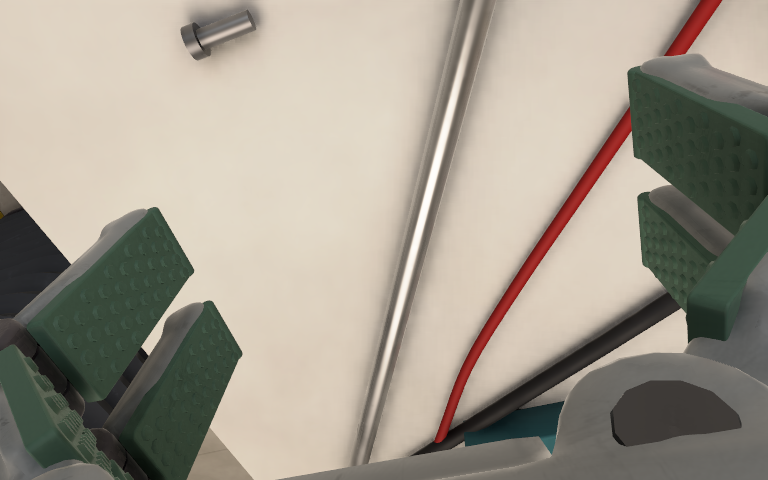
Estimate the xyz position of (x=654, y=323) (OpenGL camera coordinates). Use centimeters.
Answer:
(16.8, -5.2, -31.6)

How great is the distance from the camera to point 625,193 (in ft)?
0.932

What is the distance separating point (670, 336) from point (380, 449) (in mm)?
236

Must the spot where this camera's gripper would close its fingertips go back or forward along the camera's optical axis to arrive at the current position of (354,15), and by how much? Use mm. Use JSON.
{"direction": "forward", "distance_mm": 113}

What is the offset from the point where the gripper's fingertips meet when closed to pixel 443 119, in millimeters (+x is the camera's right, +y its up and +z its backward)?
(25, 58, -123)

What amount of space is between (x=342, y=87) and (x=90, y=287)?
0.611 ft

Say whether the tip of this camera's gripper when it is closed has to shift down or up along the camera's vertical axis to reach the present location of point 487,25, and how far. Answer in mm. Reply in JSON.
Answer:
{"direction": "up", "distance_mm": 95}

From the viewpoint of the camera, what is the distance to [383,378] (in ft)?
1.158

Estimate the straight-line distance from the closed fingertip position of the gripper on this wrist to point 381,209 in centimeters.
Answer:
17.0

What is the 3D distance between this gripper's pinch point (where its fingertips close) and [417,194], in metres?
0.151

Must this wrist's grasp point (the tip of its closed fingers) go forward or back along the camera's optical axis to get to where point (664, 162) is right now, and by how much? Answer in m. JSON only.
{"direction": "back", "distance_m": 0.028}

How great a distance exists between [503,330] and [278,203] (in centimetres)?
17.0

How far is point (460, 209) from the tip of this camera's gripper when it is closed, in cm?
17.2

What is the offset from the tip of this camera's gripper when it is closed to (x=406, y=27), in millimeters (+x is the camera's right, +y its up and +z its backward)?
(6, 100, -115)

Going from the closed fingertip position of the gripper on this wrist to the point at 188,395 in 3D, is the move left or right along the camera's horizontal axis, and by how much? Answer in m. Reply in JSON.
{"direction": "left", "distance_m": 0.052}

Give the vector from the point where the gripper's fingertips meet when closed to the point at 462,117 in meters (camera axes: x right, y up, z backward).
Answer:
(0.034, 0.059, -0.124)

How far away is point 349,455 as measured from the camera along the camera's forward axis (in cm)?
42.7

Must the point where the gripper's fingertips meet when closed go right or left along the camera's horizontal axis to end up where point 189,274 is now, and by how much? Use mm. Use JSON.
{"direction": "left", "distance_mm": 56}

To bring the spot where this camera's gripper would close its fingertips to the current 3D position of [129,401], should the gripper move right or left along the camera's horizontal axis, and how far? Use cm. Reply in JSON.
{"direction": "left", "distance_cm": 6.0}

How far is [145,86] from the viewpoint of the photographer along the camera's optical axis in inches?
10.48
